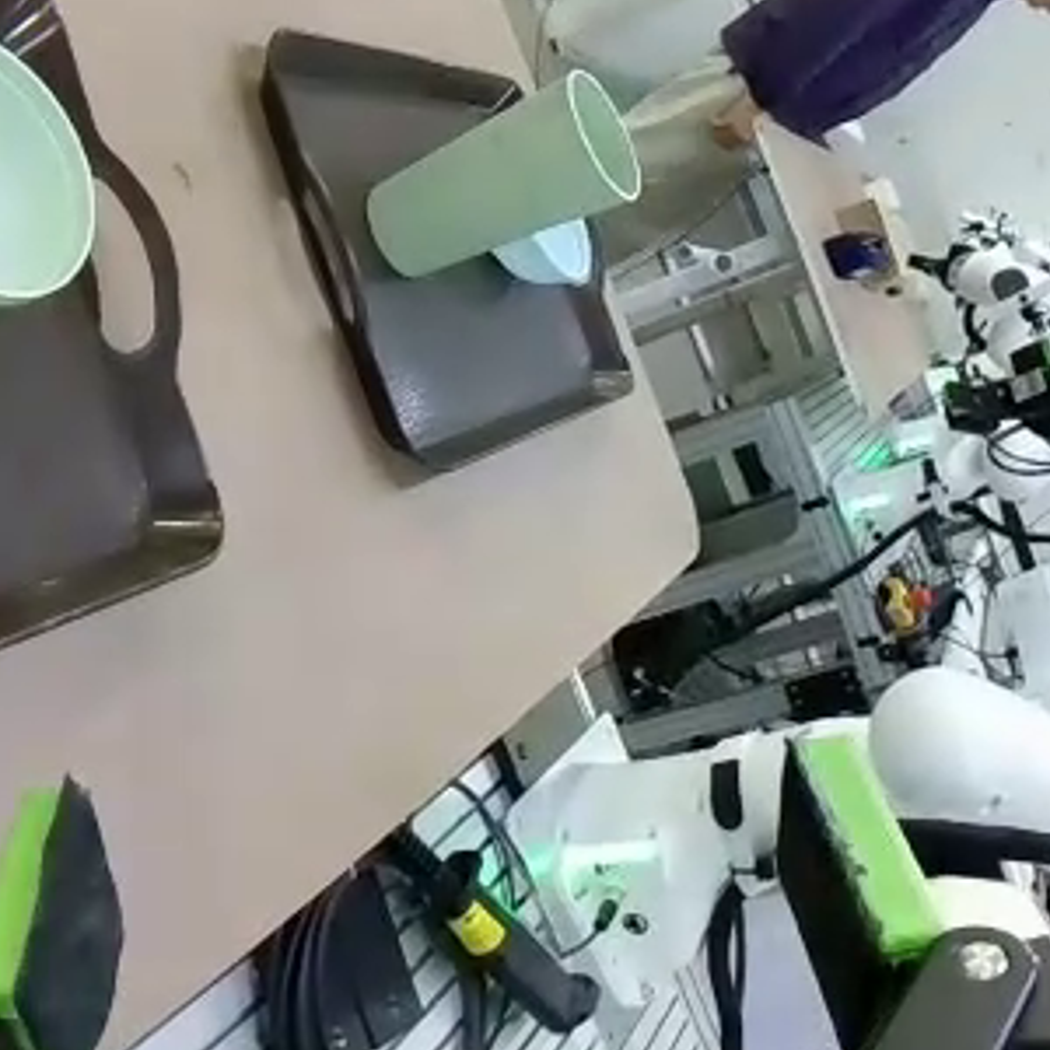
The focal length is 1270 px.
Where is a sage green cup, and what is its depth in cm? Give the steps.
Location: (547, 162)
Opposite edges: (380, 247), (621, 126)
Apparent size = √((621 - 380)² + (247 - 126)²) = 270 px
Real size ≈ 17.2 cm
Distance from the camera = focal length · real size / apparent size = 1270 · 17.2 / 270 = 80.9 cm
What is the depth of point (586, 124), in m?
0.80
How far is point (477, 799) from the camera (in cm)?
94.3
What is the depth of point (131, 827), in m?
0.47
